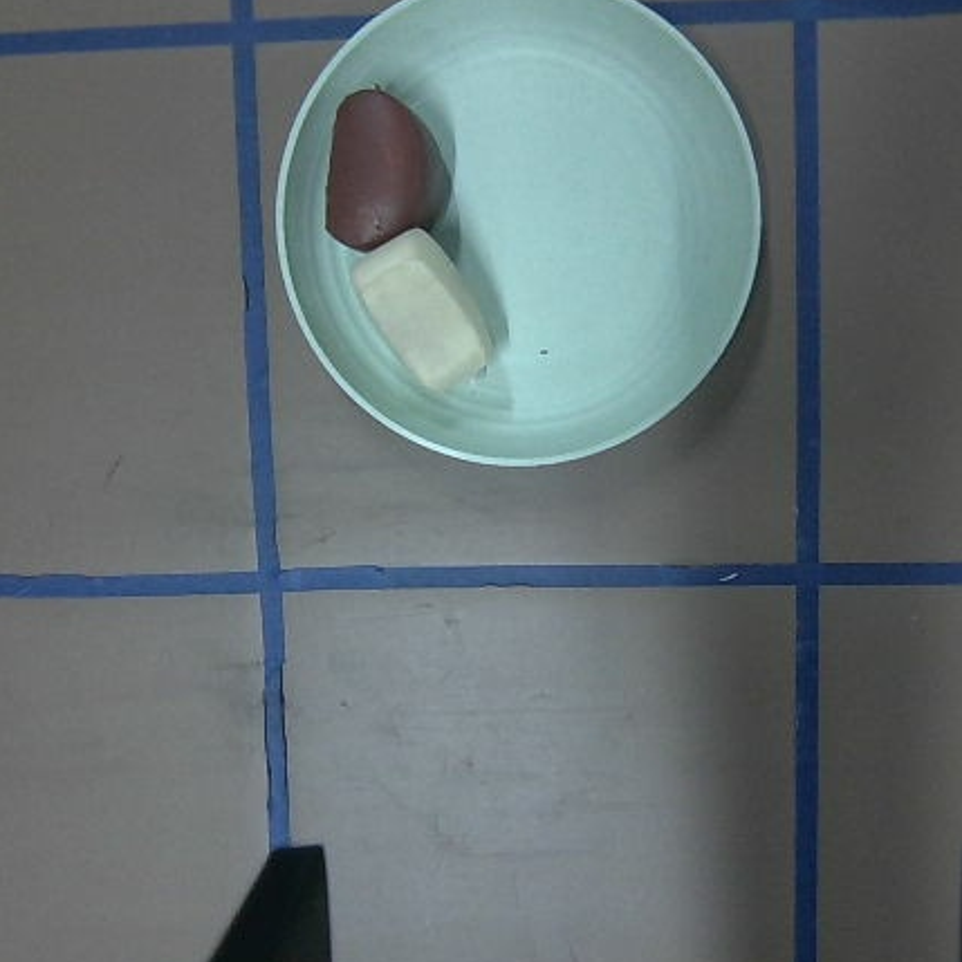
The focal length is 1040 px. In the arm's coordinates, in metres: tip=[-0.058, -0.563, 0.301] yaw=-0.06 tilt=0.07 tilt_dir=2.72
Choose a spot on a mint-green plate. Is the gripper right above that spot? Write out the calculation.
Mint-green plate: at (599, 227)
Where the gripper would land: (630, 568)
Offset right in the image ≈ -0.013 m
Offset up in the image ≈ 0.148 m
Image right, in the arm's axes = (cos(yaw), sin(yaw)) = (cos(-0.06), sin(-0.06)) = (0.998, -0.060)
Image up, in the arm's axes = (-sin(yaw), cos(yaw)) = (0.060, 0.998)
Move = offset right · image right + offset up · image up = -0.013 · (0.998, -0.060) + 0.148 · (0.060, 0.998) = (-0.004, 0.148) m
Goal = tip + move = (-0.058, -0.563) + (-0.004, 0.148) = (-0.062, -0.415) m
Distance to move = √((-0.004)² + 0.148²) = 0.148 m
Lined up (within 0.02 m)? 0.148 ≥ 0.02, so no
